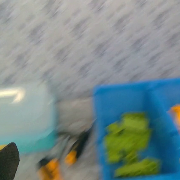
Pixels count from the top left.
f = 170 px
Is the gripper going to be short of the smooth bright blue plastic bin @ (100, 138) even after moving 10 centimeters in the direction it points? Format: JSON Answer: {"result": true}
